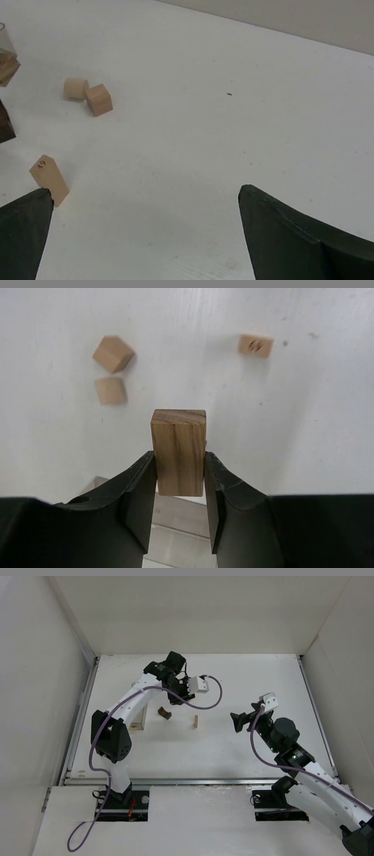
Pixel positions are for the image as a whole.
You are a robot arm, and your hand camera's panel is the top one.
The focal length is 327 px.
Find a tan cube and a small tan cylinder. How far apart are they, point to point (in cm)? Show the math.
Tan cube: at (99, 100), depth ≈ 46.4 cm
Small tan cylinder: at (75, 88), depth ≈ 48.6 cm
Offset across the image ≈ 4.5 cm
Depth offset = 48.6 − 46.4 = 2.2 cm
Total distance = √(offset across the image² + depth offset²) = √(4.5² + 2.2²) = 5.0 cm
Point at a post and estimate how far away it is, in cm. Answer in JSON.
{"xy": [49, 179], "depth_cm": 36.0}
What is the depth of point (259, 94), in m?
0.501
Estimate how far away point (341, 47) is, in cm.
56.0
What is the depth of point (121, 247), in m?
0.368
